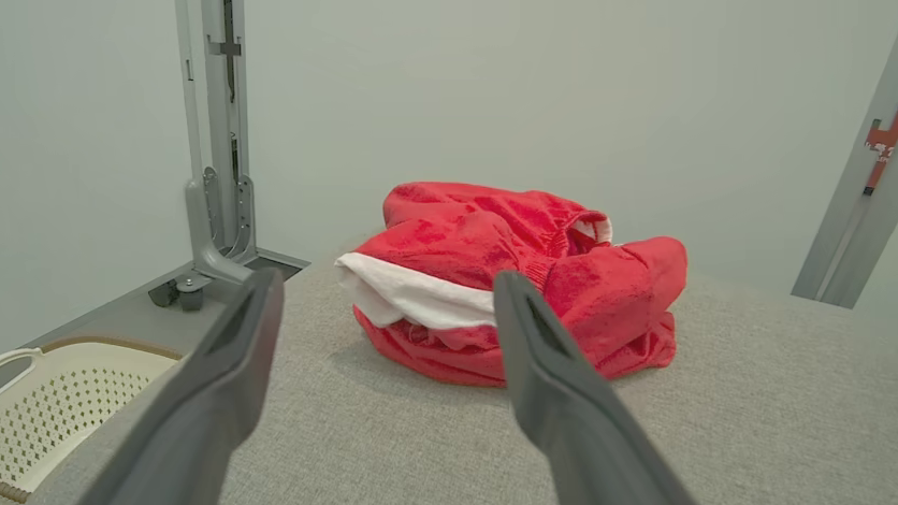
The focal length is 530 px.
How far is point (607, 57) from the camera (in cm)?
73.9
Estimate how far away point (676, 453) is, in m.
0.285
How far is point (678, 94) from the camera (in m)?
0.716
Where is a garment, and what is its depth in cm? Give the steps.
Position in the image: (469, 231)
Edges: (339, 271), (669, 304)
Apparent size = sqrt((669 - 339)^2 + (304 - 271)^2) = 332 px
Physical size ≈ 20.4 cm
Depth = focal length * physical size / apparent size = 530 * 20.4 / 332 = 32.6 cm
